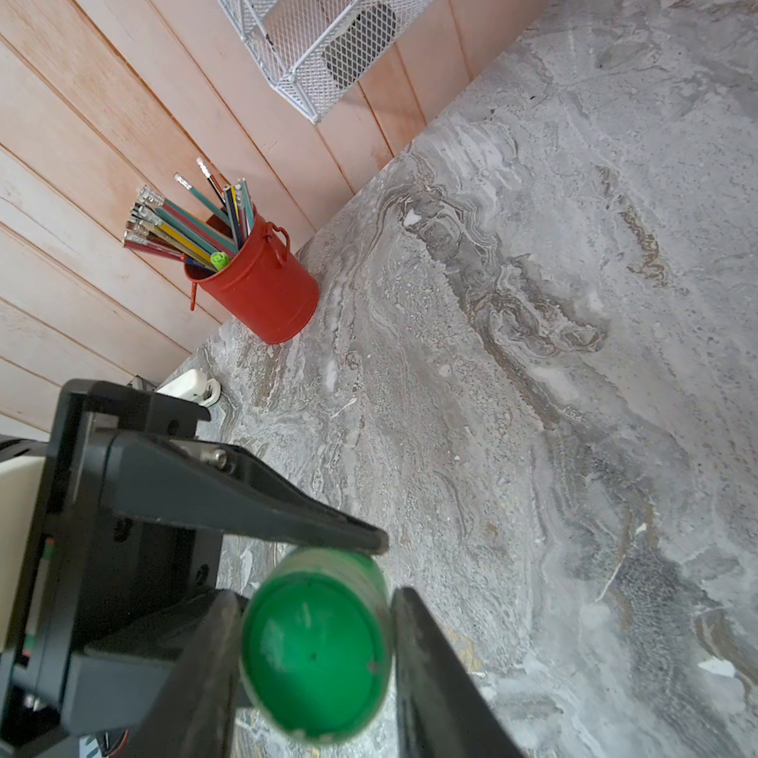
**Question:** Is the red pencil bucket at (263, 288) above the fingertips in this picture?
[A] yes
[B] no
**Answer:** A

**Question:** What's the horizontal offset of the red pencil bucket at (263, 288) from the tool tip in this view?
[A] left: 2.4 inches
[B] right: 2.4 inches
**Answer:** A

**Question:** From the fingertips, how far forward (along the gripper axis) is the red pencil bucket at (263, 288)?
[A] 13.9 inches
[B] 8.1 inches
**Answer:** A

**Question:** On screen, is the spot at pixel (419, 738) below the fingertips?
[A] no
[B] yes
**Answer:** B

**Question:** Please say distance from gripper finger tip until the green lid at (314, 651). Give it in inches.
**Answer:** 0.3 inches

